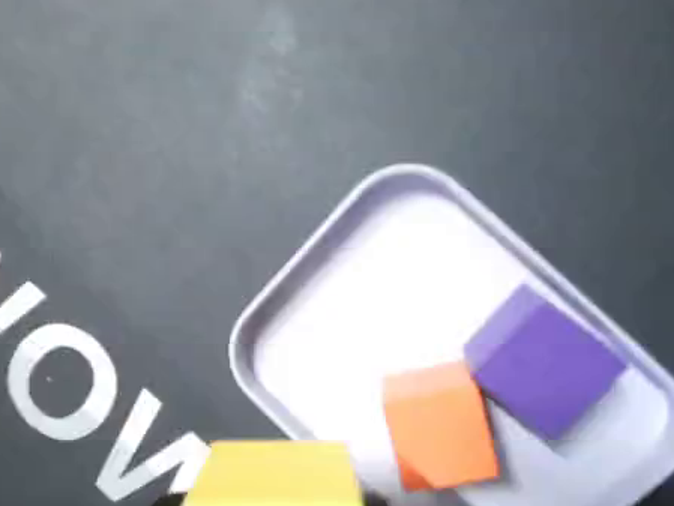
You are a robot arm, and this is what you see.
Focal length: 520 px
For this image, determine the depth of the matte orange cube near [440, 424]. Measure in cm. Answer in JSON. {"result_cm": 13.9}
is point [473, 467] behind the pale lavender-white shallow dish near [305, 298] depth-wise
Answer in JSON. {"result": false}
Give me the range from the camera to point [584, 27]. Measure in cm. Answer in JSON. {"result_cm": 16.3}
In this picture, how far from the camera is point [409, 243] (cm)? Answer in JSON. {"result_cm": 16.3}
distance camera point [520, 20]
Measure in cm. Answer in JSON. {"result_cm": 16.4}
